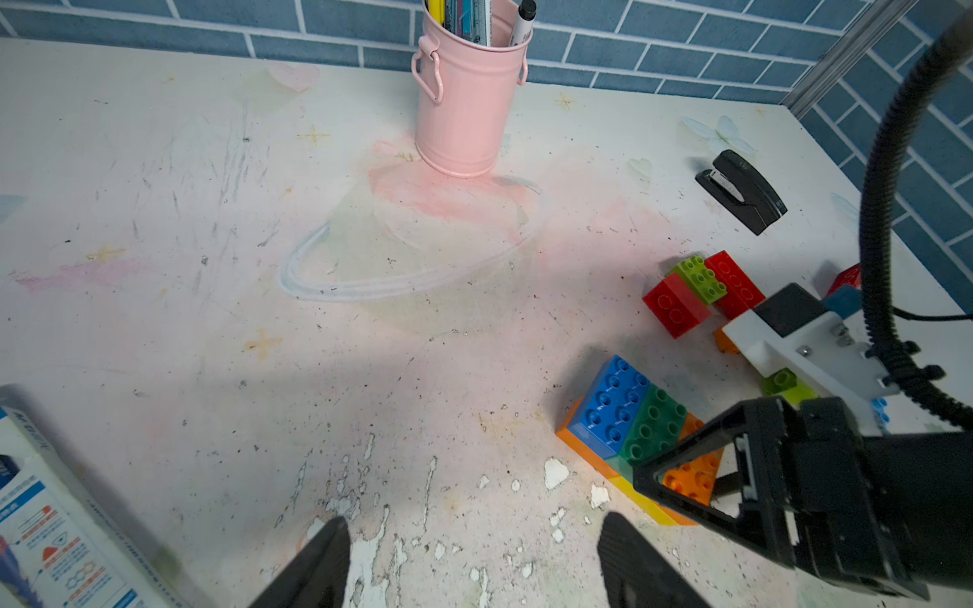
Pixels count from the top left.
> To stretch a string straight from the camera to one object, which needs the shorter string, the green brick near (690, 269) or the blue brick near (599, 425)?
the blue brick
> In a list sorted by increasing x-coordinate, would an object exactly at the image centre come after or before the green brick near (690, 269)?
before
